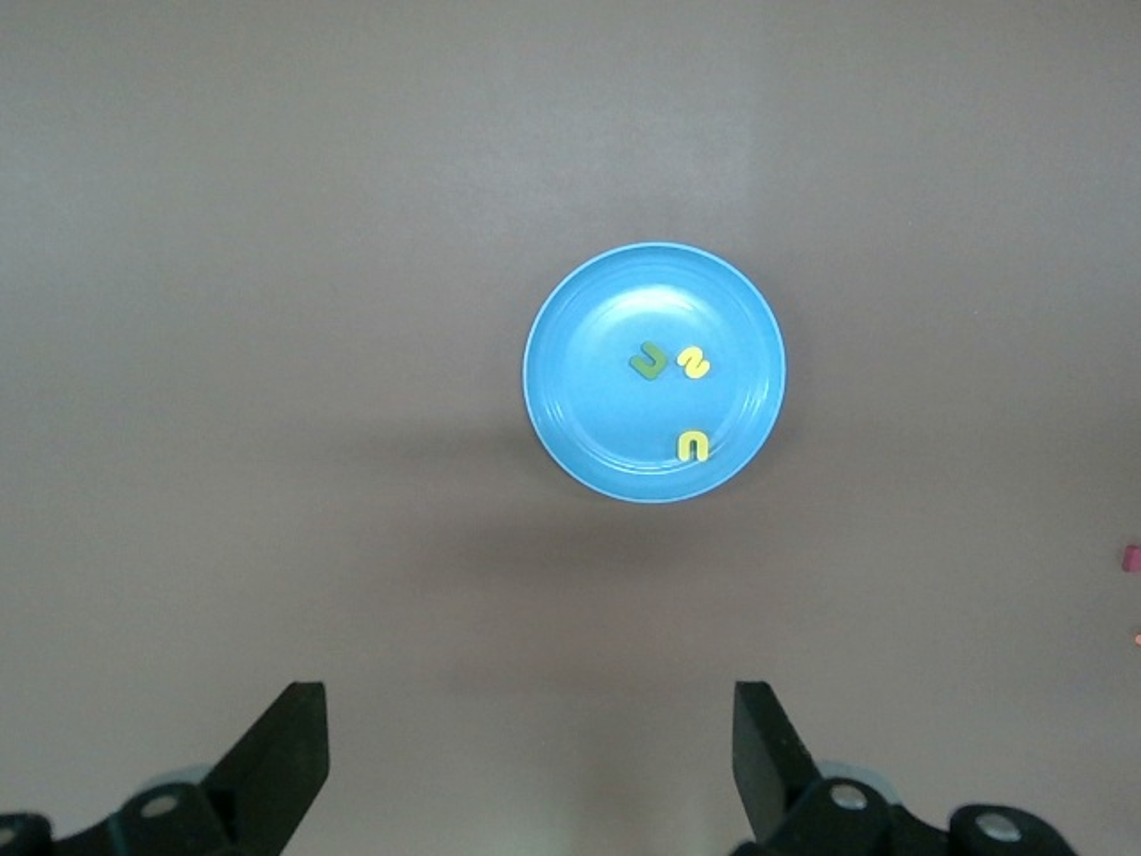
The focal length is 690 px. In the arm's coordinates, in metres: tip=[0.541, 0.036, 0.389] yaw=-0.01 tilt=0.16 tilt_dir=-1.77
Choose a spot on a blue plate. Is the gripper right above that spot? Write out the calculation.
Blue plate: pixel (589, 419)
Spot straight below the gripper: (577, 396)
Offset right in the picture ≈ 0.009 m
Offset up in the picture ≈ -0.020 m
Picture right, in the arm's axes = (cos(yaw), sin(yaw)) = (cos(-0.01), sin(-0.01)) = (1.000, -0.010)
Picture up, in the arm's axes = (-sin(yaw), cos(yaw)) = (0.010, 1.000)
Move = offset right × picture right + offset up × picture up = 0.009 × (1.000, -0.010) + (-0.020) × (0.010, 1.000) = (0.009, -0.020) m
New position = tip + move = (0.541, 0.036) + (0.009, -0.020) = (0.550, 0.016) m
Length of the move = √(0.009² + (-0.020)²) = 0.022 m
Lined up (within 0.02 m)? 0.022 ≥ 0.02, so no
